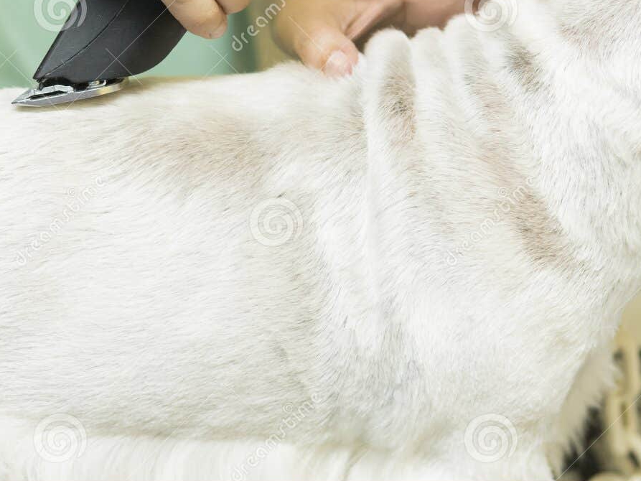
How far back from the lens is the clipper blade?
A) 27 centimetres
B) 16 centimetres
C) 9 centimetres
D) 45 centimetres
D
What depth would a depth sensor at the camera report for point [39, 393]?
A) 62 centimetres
B) 42 centimetres
B
How far is the clipper blade at [66, 93] located from point [360, 228]?
A) 9 centimetres
B) 13 centimetres
C) 28 centimetres
D) 19 centimetres
B
